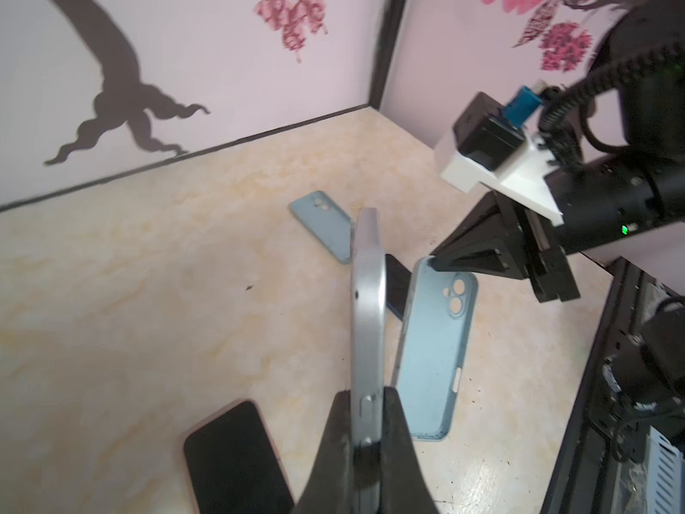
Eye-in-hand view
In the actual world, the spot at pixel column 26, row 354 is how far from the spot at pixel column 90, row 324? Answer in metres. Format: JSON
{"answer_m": 0.05}
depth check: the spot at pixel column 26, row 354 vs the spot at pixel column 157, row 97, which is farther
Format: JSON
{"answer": "spot at pixel column 157, row 97"}
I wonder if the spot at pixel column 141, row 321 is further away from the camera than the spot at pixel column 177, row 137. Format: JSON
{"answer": false}
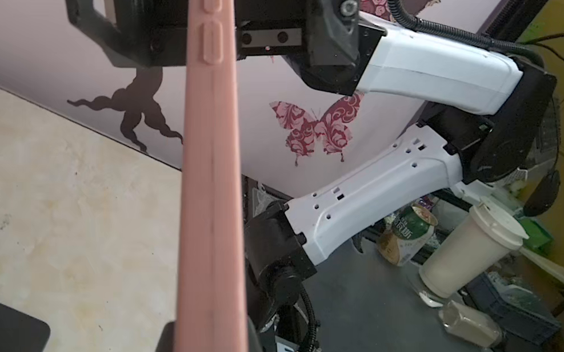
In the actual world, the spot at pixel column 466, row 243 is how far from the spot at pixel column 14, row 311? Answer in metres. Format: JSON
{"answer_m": 0.75}
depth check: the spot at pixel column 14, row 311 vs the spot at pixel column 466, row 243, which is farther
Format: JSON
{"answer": "spot at pixel column 466, row 243"}
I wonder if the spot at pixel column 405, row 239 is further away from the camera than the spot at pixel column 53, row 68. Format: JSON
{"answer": true}
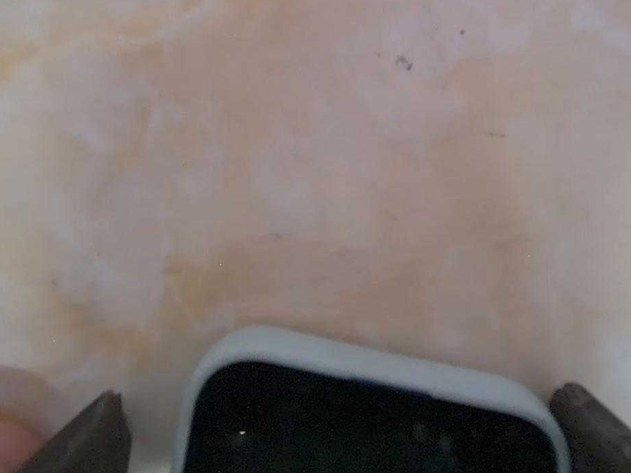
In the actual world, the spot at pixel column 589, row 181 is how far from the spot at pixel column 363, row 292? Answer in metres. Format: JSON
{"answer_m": 0.05}
